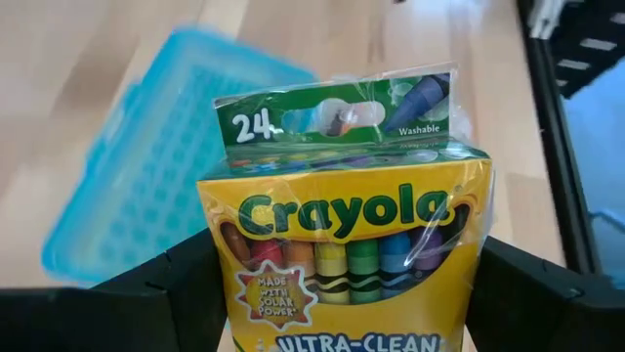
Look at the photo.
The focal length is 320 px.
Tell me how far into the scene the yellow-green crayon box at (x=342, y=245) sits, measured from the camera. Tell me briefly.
Its depth is about 2.9 in.

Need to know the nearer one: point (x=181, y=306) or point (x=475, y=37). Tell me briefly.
That's point (x=181, y=306).

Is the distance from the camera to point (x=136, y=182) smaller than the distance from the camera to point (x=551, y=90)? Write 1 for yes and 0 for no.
1

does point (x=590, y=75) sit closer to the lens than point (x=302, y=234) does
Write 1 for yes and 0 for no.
0

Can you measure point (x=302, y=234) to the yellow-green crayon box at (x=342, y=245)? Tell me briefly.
That's roughly 0.4 in.

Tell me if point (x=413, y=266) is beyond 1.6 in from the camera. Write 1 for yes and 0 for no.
1

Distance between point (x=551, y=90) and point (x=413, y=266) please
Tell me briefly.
Looks like 14.9 in.

